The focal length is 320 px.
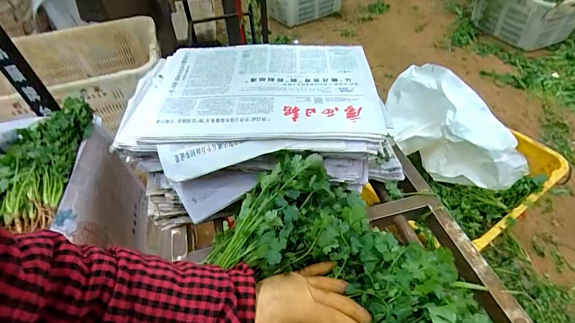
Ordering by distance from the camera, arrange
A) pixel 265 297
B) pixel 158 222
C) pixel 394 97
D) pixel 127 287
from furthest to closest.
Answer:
pixel 394 97 → pixel 158 222 → pixel 265 297 → pixel 127 287

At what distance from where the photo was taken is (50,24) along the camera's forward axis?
5.318 feet

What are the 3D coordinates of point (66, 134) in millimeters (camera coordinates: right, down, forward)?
(-451, -55, 658)

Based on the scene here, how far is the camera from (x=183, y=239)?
0.529m

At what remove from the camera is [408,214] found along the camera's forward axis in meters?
0.541

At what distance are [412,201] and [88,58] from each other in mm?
1307

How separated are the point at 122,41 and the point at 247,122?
0.995 metres

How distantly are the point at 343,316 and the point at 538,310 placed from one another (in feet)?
3.987

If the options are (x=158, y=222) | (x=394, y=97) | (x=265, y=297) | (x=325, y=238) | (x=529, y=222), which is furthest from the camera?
(x=529, y=222)

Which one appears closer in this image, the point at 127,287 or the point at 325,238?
the point at 127,287

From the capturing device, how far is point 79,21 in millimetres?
1479

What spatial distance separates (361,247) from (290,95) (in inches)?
10.99

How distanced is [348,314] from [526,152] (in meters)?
1.308

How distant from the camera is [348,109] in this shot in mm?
532

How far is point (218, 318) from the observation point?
13.07 inches

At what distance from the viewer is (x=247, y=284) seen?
36.2 centimetres

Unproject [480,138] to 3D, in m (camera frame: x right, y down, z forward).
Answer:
(0.631, -0.076, 1.051)

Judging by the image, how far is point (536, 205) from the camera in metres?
1.069

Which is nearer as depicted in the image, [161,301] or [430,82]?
[161,301]

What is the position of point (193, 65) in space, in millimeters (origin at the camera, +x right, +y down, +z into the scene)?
(-183, -186, 623)

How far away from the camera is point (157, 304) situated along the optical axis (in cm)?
31.4

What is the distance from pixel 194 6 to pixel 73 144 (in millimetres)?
1404

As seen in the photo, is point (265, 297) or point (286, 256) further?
point (286, 256)
